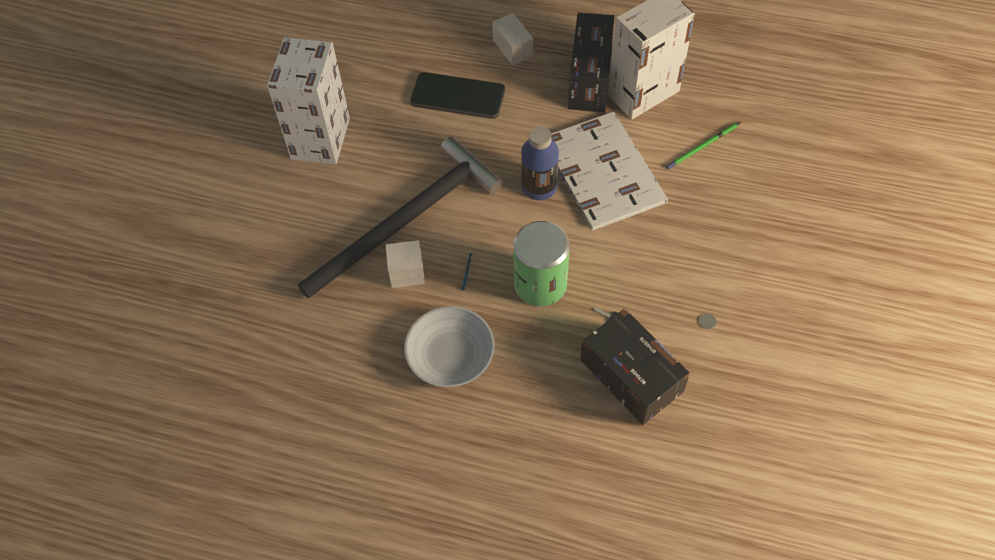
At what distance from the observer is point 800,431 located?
1.332 meters

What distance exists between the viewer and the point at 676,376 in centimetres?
130.8

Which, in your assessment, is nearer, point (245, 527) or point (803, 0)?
point (245, 527)

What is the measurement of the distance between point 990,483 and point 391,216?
0.863 meters

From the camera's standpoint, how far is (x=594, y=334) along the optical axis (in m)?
1.341

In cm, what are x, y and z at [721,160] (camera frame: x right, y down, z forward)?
(33.5, -17.9, 155.1)

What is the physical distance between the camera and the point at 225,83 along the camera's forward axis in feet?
5.406

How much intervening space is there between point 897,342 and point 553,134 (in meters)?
0.574

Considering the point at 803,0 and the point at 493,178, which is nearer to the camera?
the point at 493,178

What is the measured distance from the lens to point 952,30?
65.75 inches

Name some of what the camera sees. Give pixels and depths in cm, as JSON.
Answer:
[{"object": "phone", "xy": [458, 95], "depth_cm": 161.4}, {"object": "box", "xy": [649, 54], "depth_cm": 148.0}]

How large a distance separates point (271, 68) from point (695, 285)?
29.89 inches

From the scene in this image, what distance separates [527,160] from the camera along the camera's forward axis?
1452 millimetres

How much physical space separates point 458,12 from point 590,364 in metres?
0.682

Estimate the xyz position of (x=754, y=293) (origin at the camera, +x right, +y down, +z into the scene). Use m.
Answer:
(0.356, 0.019, 1.435)

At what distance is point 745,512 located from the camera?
4.200 feet

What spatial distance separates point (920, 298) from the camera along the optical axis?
56.12 inches
